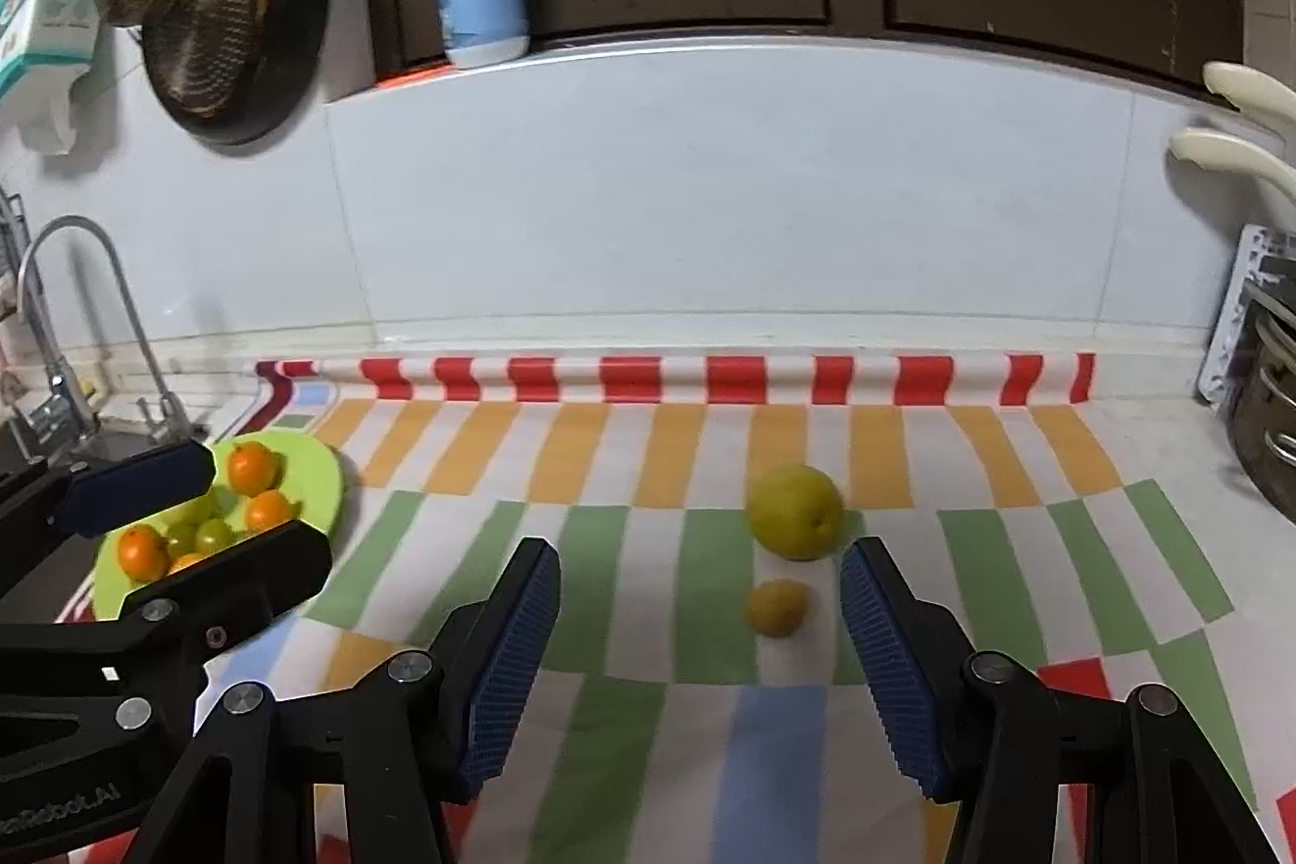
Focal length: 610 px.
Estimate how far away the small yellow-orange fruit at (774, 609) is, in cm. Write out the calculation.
True size ≈ 2.8 cm
Endpoints: (747, 609), (809, 609)
Size in pixels = 809 - 747 = 62 px
Distance from the camera = focal length · true size / size in pixels = 610 · 2.8 / 62 = 27.5 cm
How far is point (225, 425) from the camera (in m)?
0.44
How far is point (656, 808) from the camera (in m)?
0.19
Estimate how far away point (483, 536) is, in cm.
32.9
